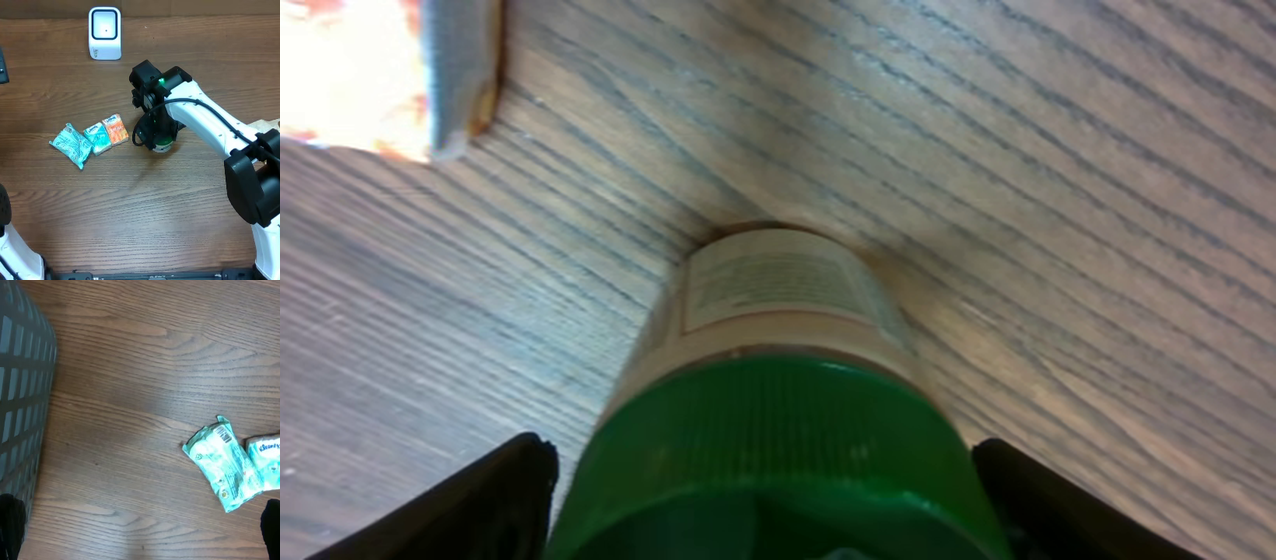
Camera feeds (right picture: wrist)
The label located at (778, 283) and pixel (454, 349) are 4 inches apart.
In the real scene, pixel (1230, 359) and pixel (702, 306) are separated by 6 inches, point to point.
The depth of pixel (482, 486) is 3 inches.
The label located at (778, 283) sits 4 inches from the camera.
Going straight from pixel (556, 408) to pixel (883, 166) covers 5 inches.
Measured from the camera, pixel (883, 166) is 5 inches away.
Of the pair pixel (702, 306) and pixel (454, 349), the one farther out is pixel (454, 349).
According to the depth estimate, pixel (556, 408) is 6 inches from the camera.
